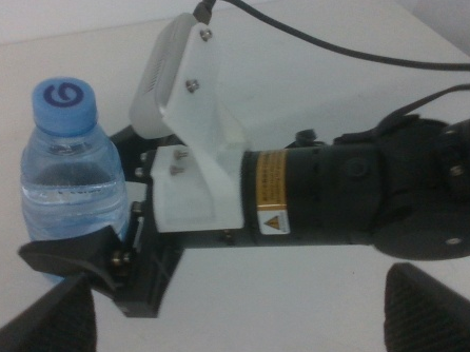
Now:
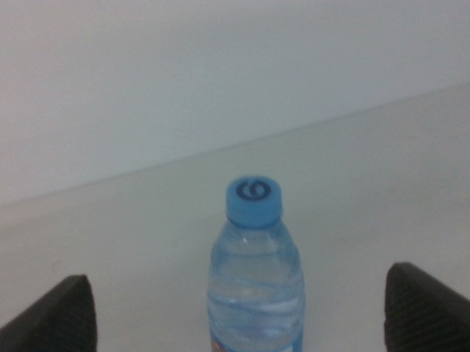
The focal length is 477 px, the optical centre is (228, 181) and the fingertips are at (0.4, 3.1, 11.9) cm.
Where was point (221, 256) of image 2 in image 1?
[33, 164]
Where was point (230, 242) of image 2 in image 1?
[41, 150]
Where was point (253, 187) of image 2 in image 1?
[63, 91]
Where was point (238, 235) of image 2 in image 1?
[50, 143]
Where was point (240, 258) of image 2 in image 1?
[53, 165]
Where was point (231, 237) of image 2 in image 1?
[42, 145]
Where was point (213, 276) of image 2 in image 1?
[25, 184]
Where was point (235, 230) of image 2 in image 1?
[46, 137]
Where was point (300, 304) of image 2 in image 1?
[123, 198]
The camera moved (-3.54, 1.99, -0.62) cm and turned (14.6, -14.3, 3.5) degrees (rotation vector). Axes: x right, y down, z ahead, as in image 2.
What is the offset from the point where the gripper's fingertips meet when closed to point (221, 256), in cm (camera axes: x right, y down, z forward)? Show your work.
In image 1: (33, 164)
Lens distortion: small
Corrected for the turn = (33, 164) rotated by (-14.6, 14.3, -3.5) degrees = (162, 293)
Shift in x = 162 - 221 = -59 px
Pixels from centre = 162 - 228 = -66 px
Depth = (focal length * move right - pixels from centre * move ahead) / shift = (477 * (-3.54) - (-66) * (-0.62)) / (-59) = (-1688.58 - 40.92) / (-59) = -1729.5 / (-59) = 29.3 cm
Right of the camera = (x - centre x) * depth / focal length = (221 - 228) * 29.3 / 477 = -0.4 cm
Down from the camera = (y - centre y) * depth / focal length = (256 - 181) * 29.3 / 477 = 4.6 cm
Offset = (right, down, depth) - fingertips = (-0.4, 4.6, 29.3) - (0.4, 3.1, 11.9) = (-0.8, 1.5, 17.4) cm
Is that point where the fingertips would close? no
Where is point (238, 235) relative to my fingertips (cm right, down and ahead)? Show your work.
In image 1: (50, 143)
Lens distortion: small
Corrected for the turn = (50, 143) rotated by (-14.6, 14.3, -3.5) degrees = (177, 272)
Shift in x = 177 - 238 = -61 px
Pixels from centre = 177 - 228 = -51 px
Depth = (focal length * move right - pixels from centre * move ahead) / shift = (477 * (-3.54) - (-51) * (-0.62)) / (-61) = (-1688.58 - 31.62) / (-61) = -1720.2 / (-61) = 28.2 cm
Right of the camera = (x - centre x) * depth / focal length = (238 - 228) * 28.2 / 477 = 0.6 cm
Down from the camera = (y - centre y) * depth / focal length = (235 - 181) * 28.2 / 477 = 3.2 cm
Offset = (right, down, depth) - fingertips = (0.6, 3.2, 28.2) - (0.4, 3.1, 11.9) = (0.2, 0.1, 16.3) cm
Is that point where the fingertips would close? no
